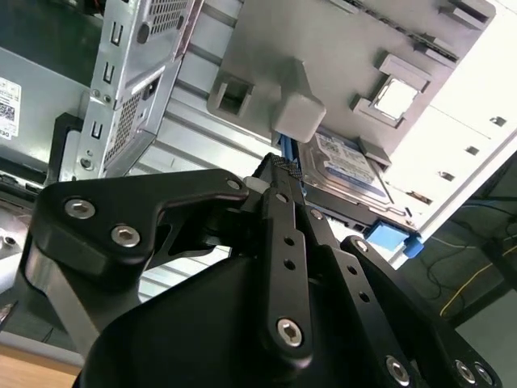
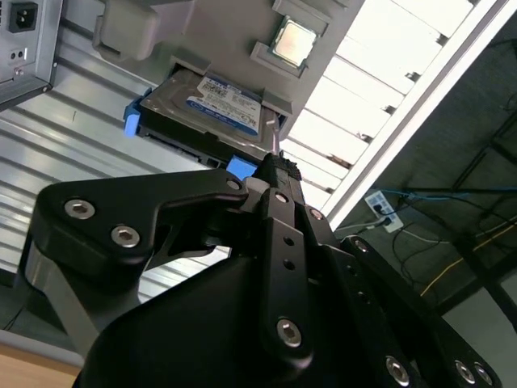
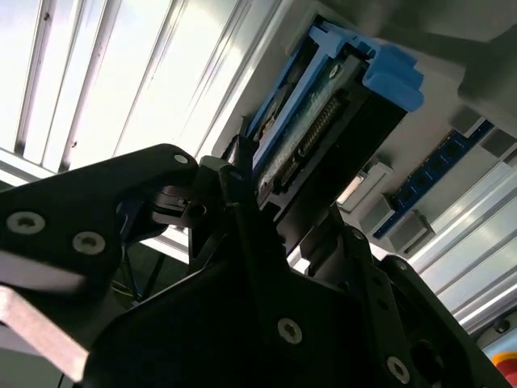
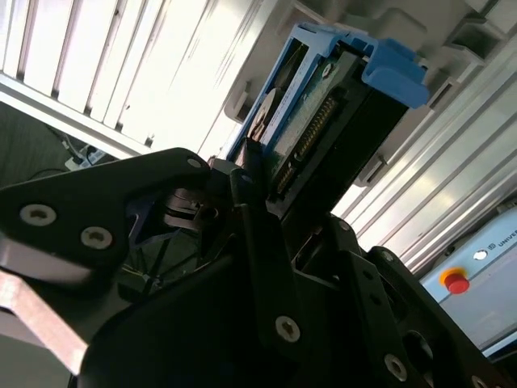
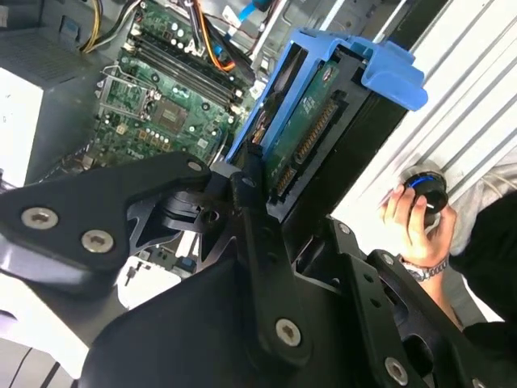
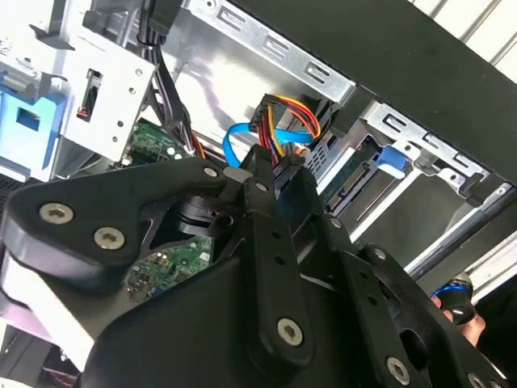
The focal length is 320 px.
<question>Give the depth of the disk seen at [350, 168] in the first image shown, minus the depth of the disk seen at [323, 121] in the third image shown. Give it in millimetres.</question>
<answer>184 mm</answer>
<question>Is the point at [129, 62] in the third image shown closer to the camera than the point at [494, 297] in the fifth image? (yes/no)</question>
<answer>Yes</answer>
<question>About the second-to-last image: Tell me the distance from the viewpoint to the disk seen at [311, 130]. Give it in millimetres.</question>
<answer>117 mm</answer>
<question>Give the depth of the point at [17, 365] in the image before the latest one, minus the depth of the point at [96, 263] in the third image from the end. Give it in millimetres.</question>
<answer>1128 mm</answer>
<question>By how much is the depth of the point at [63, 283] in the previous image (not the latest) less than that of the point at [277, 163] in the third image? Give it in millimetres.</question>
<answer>63 mm</answer>
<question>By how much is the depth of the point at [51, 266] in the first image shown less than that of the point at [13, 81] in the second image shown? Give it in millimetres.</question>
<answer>239 mm</answer>
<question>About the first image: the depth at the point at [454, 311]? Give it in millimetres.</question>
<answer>1738 mm</answer>
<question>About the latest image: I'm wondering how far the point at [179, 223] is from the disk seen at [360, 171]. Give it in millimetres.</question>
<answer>125 mm</answer>
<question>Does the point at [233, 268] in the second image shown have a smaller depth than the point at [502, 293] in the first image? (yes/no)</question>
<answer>Yes</answer>
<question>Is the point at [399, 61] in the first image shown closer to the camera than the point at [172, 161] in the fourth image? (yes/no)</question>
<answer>No</answer>
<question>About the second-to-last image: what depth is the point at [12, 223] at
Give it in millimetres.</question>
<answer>61 mm</answer>
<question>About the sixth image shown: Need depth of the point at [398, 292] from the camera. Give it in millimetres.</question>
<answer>104 mm</answer>
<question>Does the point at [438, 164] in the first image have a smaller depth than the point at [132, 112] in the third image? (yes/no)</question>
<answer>No</answer>
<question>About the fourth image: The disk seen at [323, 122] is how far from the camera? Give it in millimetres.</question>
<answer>111 mm</answer>
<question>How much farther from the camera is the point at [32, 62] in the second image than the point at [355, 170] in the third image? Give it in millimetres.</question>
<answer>217 mm</answer>
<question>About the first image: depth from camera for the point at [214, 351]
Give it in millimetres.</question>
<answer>61 mm</answer>
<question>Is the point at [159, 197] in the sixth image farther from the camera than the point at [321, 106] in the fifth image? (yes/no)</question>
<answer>No</answer>
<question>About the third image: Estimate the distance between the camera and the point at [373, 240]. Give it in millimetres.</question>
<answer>308 mm</answer>
